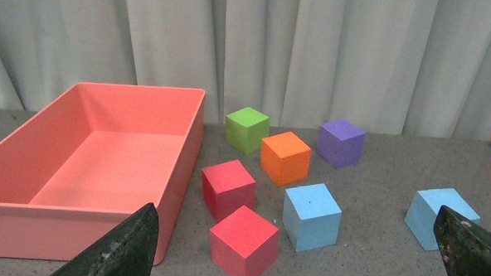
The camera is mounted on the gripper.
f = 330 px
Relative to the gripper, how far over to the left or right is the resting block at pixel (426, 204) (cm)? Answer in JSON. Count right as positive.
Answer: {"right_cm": 21.3}
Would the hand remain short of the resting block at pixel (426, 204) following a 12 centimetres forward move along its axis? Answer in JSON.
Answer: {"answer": true}
